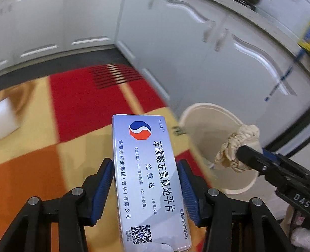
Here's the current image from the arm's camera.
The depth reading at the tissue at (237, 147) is 15.6 cm.
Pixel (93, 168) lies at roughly 17.5 cm from the camera.
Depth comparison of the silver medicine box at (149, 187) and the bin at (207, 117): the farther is the bin.
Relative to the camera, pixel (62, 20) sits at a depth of 79.5 cm.
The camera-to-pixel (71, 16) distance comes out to 81.9 cm.
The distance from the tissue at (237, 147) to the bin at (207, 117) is 32.1 cm.
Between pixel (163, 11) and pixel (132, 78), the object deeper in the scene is pixel (163, 11).
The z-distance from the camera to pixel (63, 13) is 74.9 cm.
